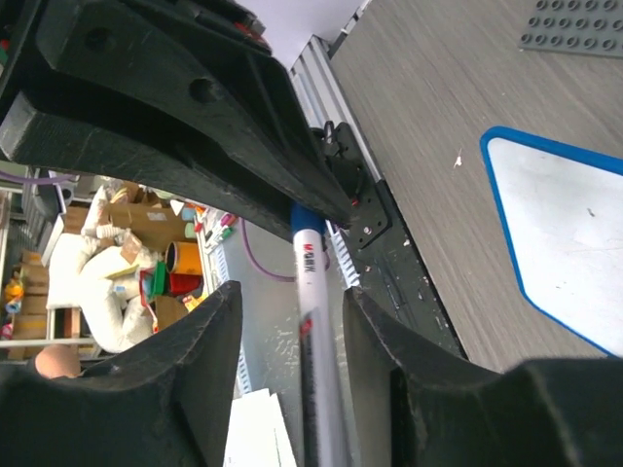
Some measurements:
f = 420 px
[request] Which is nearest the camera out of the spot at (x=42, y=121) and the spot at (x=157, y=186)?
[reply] The spot at (x=42, y=121).
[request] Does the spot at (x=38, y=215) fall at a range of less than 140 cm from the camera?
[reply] Yes.
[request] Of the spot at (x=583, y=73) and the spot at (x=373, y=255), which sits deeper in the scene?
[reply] The spot at (x=373, y=255).
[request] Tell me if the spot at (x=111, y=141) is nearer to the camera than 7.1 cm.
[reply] No.
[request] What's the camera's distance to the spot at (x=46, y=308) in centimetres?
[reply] 330.8 cm.
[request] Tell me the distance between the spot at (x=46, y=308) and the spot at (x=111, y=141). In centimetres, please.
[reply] 384.9 cm.
